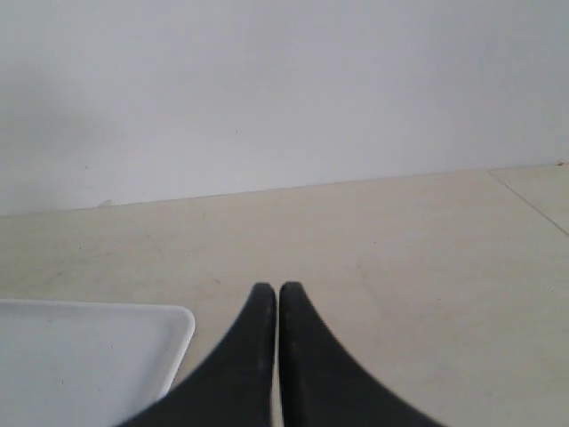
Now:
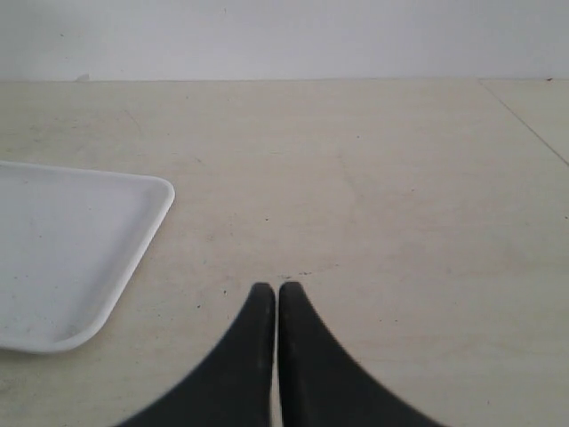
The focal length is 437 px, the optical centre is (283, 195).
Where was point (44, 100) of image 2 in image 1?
[69, 229]
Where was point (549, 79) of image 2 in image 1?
[560, 164]
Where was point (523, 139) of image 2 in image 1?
[543, 231]
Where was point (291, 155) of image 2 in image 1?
[309, 267]
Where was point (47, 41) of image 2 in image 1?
[72, 174]
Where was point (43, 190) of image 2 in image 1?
[65, 329]
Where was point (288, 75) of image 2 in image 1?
[300, 182]
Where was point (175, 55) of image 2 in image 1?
[191, 175]
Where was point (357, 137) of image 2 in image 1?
[374, 242]
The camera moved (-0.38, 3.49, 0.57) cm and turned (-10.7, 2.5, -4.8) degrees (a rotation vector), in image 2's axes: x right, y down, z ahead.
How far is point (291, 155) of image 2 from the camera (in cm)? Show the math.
In image 1: (309, 267)
Lens distortion: small
Corrected for the turn = (309, 267) rotated by (10.7, -2.5, 4.8) degrees = (287, 186)
Shift in y = 186 - 155 = 31 px
Pixels from centre = 186 - 195 = -9 px
Depth = (focal length × move down - pixels from centre × move ahead) / shift = (437 × 3.49 - (-9) × 0.57) / 31 = (1525.13 - (-5.13)) / 31 = 1530.26 / 31 = 49.4 cm
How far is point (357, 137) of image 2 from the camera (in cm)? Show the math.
In image 1: (374, 242)
Lens distortion: small
Corrected for the turn = (374, 242) rotated by (10.7, -2.5, 4.8) degrees = (353, 167)
Shift in y = 167 - 137 = 30 px
Pixels from centre = 167 - 195 = -28 px
Depth = (focal length × move down - pixels from centre × move ahead) / shift = (437 × 3.49 - (-28) × 0.57) / 30 = (1525.13 - (-15.96)) / 30 = 1541.09 / 30 = 51.4 cm
